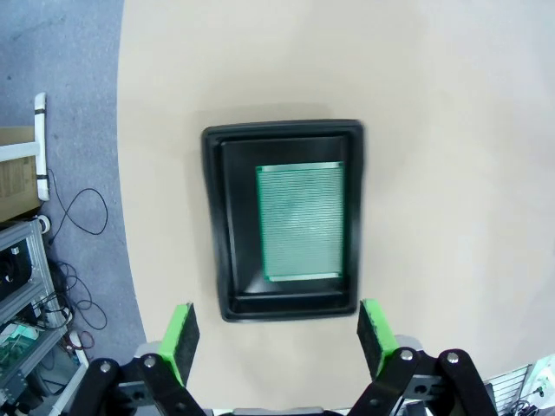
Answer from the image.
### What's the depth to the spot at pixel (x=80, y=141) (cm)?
111

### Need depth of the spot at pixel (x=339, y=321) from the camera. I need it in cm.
33

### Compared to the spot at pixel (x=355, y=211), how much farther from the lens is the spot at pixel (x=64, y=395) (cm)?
89

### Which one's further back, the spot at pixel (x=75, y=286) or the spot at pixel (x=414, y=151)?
spot at pixel (x=75, y=286)

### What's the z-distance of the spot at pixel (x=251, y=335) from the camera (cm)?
34

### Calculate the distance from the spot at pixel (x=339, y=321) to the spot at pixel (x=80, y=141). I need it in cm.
126

